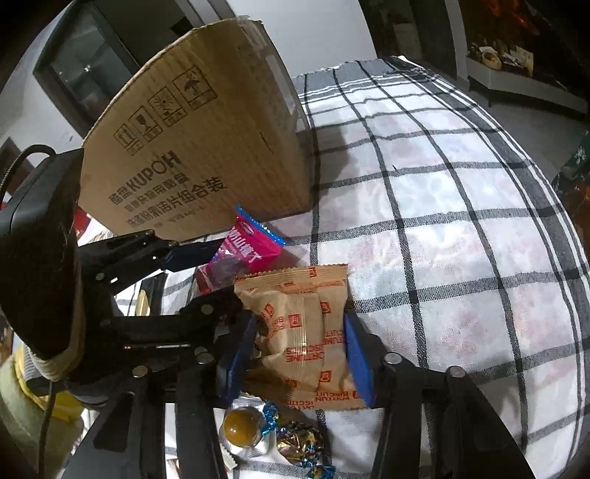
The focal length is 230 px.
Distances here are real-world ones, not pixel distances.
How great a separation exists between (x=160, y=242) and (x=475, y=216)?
0.230 meters

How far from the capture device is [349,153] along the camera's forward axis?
0.200 metres

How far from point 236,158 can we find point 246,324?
0.323 ft

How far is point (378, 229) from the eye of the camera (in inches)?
5.86

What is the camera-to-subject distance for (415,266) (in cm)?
12.7

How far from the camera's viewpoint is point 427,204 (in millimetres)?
143

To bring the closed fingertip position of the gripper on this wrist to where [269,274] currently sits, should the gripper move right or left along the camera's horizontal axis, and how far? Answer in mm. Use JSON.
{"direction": "left", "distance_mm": 18}

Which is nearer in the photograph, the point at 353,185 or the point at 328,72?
the point at 353,185

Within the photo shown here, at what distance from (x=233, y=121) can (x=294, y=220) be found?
0.306ft

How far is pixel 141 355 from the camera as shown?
0.265 ft

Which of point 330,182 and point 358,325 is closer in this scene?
point 358,325

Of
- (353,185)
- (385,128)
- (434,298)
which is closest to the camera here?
(434,298)

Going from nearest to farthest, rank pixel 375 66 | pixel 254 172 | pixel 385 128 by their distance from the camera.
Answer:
pixel 254 172
pixel 385 128
pixel 375 66

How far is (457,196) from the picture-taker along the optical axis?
0.135 metres

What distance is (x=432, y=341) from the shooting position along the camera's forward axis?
0.334ft

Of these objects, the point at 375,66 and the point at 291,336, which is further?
the point at 375,66

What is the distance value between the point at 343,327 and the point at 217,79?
0.461ft

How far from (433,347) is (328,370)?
60 mm

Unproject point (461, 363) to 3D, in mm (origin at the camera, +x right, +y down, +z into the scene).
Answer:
(87, 59, 88)

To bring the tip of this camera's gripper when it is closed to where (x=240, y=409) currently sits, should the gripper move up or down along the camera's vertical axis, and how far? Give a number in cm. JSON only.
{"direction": "down", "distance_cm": 5.9}

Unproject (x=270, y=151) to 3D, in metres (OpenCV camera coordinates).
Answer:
(-0.017, -0.062, 0.127)

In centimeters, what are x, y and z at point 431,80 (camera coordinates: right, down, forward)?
(20.8, -27.1, 23.1)

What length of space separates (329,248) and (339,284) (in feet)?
0.113

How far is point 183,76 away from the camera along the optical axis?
3.07 inches

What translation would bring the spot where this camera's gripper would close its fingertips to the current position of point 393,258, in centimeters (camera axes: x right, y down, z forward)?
(5.9, -3.4, 0.6)

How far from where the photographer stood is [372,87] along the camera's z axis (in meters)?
0.268

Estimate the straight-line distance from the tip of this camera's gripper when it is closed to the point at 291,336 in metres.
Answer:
0.033
